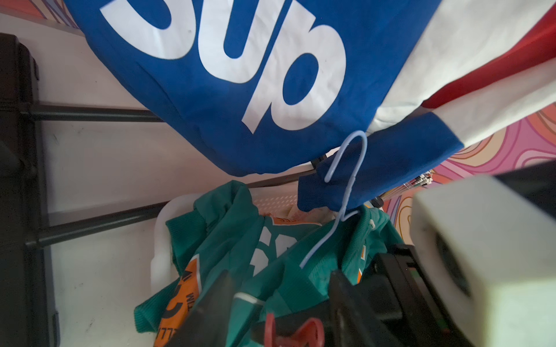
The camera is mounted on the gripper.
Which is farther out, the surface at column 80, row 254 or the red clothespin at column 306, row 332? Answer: the surface at column 80, row 254
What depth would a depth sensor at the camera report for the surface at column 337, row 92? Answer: 0.17 m
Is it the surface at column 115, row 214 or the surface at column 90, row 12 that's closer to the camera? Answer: the surface at column 90, row 12
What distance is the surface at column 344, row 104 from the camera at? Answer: 0.17 m
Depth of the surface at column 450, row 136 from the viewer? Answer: 0.15 m
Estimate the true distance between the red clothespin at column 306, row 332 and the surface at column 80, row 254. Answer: 0.30 m
